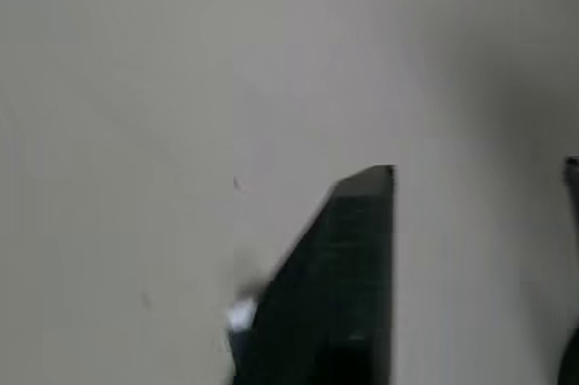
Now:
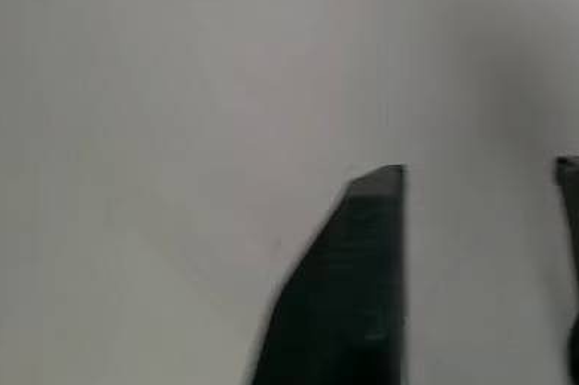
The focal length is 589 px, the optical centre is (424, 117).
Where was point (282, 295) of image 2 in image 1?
on the gripper
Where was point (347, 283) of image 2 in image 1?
on the gripper
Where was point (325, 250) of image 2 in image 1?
on the gripper
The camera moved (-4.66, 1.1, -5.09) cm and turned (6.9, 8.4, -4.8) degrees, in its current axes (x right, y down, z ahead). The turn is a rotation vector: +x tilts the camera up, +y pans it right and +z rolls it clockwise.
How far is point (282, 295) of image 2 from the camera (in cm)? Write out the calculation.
Match in image 1: it moves with the camera, so can't triangulate
Depth by eye ≈ 7.0 cm
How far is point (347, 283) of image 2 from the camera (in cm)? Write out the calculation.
Match in image 1: it moves with the camera, so can't triangulate
Depth by eye ≈ 6.8 cm
